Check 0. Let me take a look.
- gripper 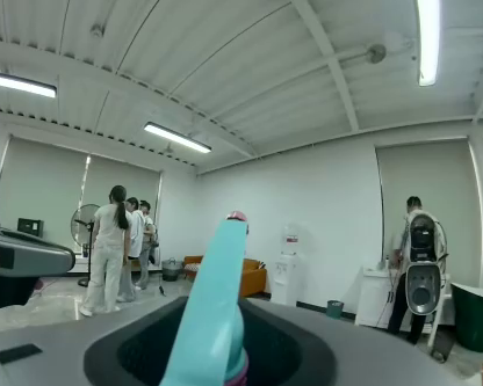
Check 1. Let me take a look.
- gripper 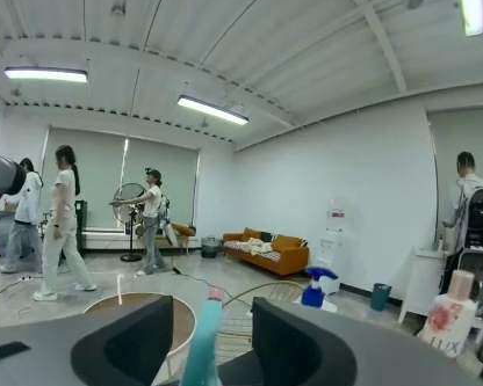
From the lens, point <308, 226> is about 2.87 metres away.
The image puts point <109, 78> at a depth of 1.94 metres.
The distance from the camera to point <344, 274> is 2.23 metres.
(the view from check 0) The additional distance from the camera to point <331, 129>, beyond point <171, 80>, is 0.76 metres.
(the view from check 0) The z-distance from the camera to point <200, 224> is 4.22 metres.
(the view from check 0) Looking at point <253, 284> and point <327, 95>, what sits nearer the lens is point <327, 95>.
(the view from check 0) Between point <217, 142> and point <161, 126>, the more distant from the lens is point <217, 142>.
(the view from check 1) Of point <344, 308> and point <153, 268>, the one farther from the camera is point <153, 268>.
